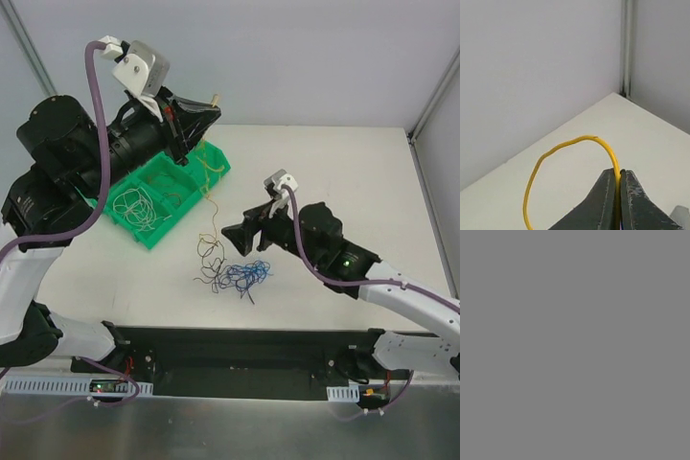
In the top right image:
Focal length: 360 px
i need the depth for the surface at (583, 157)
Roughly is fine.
92 cm
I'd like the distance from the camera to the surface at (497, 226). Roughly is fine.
78 cm
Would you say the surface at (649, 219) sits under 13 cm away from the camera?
yes
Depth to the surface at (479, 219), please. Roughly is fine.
80 cm
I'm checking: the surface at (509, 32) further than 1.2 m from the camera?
no
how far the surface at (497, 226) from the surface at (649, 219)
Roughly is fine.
75 cm
